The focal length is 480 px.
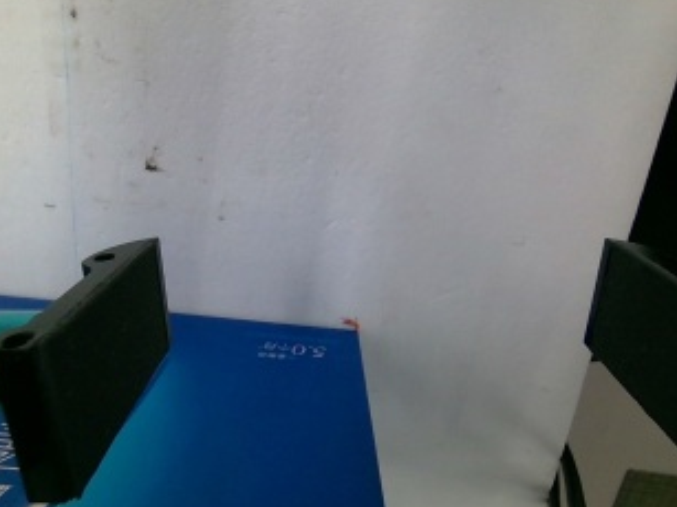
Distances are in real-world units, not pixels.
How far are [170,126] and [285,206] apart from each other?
6.8 centimetres

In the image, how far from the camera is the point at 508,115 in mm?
239

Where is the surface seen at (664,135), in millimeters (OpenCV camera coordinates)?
(241, -87, 352)

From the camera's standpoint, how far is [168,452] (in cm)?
16.4

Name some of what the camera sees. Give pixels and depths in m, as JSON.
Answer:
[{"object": "blue box", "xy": [245, 426], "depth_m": 0.182}, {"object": "white sheet", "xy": [364, 150], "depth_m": 0.241}]

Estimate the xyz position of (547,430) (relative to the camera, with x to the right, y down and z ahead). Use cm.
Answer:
(13.0, 11.1, 29.9)

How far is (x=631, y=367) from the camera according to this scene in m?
0.089

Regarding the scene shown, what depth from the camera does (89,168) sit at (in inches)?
9.33

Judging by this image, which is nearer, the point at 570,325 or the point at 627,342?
the point at 627,342

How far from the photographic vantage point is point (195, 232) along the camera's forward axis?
25.0 centimetres

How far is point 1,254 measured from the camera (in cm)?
24.8

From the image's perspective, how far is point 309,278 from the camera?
26.0 cm

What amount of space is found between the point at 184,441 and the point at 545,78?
0.750 ft

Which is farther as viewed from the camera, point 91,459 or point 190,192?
point 190,192

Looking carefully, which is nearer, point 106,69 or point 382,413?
point 106,69

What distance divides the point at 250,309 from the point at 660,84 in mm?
241

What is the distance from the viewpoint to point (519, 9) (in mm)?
224

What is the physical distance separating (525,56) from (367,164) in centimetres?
9.2
